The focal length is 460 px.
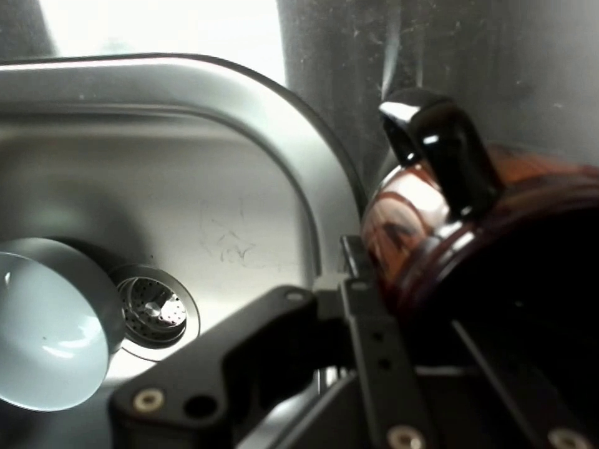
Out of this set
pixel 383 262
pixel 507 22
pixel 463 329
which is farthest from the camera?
pixel 507 22

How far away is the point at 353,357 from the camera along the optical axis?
96 millimetres

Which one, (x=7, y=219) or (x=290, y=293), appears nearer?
(x=290, y=293)

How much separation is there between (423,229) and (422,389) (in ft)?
0.175

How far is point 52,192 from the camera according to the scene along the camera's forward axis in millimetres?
441

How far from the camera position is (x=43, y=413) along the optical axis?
503 mm

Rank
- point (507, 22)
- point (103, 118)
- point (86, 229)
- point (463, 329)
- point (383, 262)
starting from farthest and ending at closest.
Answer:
point (86, 229)
point (103, 118)
point (507, 22)
point (383, 262)
point (463, 329)

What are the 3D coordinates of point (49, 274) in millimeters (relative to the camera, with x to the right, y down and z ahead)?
(-260, 52, 467)

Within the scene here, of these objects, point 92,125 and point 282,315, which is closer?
point 282,315

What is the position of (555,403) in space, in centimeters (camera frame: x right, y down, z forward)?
(4.3, 3.0, 7.9)

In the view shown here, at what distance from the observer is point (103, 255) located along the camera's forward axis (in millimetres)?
460

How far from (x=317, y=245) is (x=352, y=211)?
0.027 metres

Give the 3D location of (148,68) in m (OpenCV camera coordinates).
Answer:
(-0.075, -0.078, 0.225)

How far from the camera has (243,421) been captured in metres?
0.102

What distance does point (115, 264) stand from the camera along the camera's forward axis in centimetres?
46.1

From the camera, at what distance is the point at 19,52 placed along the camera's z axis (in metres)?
0.396

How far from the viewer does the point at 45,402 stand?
1.536 feet

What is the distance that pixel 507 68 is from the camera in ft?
1.136

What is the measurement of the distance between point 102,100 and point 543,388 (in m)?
0.230

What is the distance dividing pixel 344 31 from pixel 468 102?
11.0cm

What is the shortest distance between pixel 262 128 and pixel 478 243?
14.6 centimetres

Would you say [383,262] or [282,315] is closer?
[282,315]

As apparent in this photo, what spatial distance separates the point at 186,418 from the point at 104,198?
393mm
